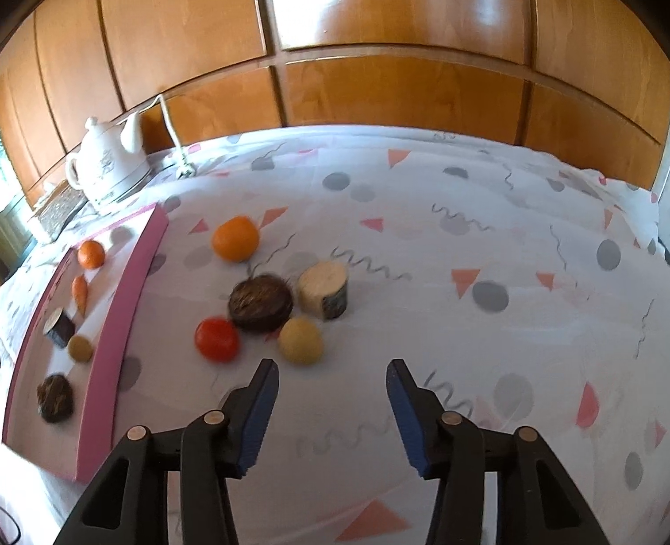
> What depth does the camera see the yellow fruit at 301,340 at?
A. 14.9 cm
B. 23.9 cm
A.
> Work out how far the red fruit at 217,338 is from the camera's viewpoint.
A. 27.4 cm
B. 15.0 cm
B.
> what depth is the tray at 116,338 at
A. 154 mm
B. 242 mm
A.
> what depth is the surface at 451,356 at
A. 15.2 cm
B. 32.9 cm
A.
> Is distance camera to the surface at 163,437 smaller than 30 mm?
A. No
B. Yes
A.
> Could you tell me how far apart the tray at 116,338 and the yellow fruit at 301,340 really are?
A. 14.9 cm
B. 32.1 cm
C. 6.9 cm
A.
